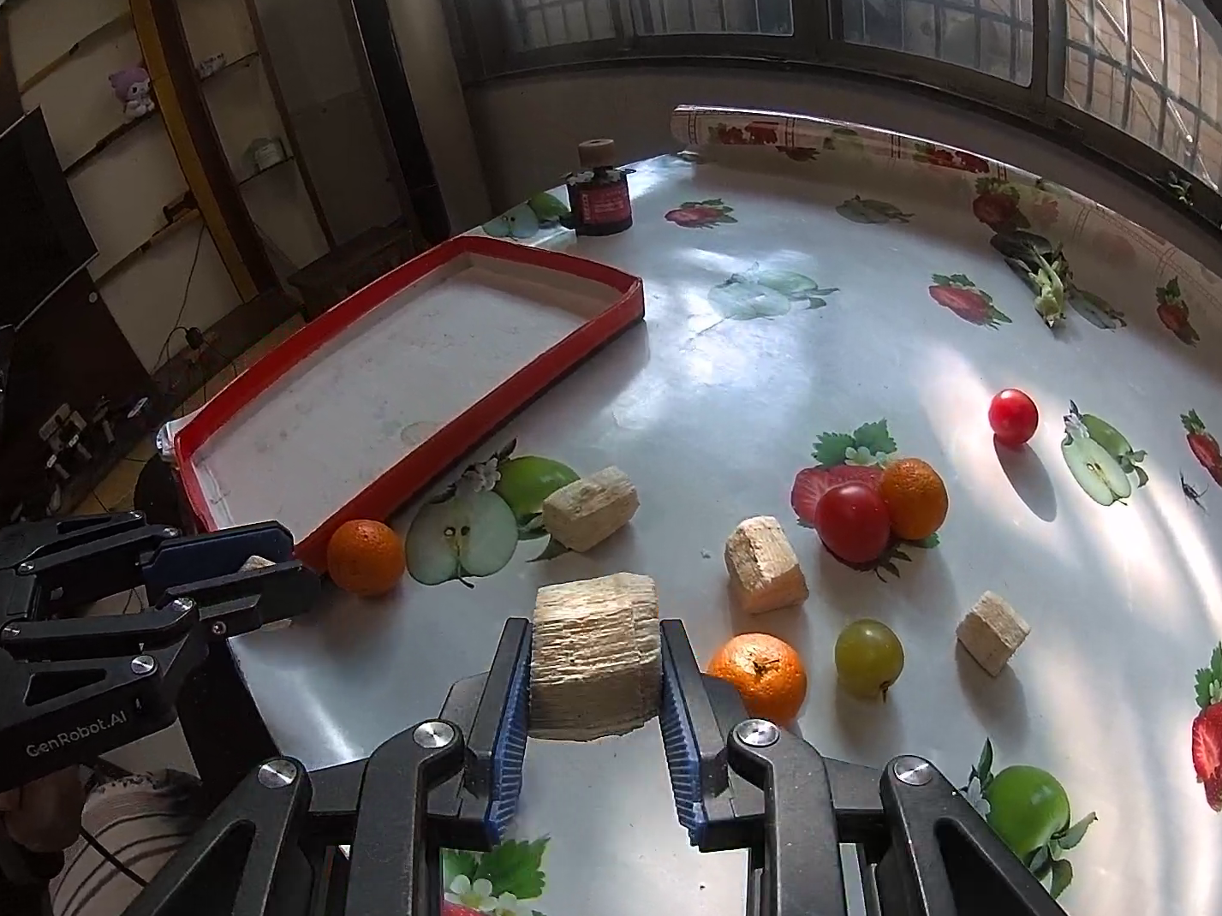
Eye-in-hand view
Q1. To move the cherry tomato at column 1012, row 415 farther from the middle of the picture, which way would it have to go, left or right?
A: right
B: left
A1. A

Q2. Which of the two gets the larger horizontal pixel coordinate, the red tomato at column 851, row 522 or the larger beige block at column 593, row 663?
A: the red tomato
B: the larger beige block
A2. A

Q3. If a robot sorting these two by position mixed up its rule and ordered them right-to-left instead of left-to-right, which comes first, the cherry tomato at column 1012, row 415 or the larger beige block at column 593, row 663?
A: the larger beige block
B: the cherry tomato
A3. B

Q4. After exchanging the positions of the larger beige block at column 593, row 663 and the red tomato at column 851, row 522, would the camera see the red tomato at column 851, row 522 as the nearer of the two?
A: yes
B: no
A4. A

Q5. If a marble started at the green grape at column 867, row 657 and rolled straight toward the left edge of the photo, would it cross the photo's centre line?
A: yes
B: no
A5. A

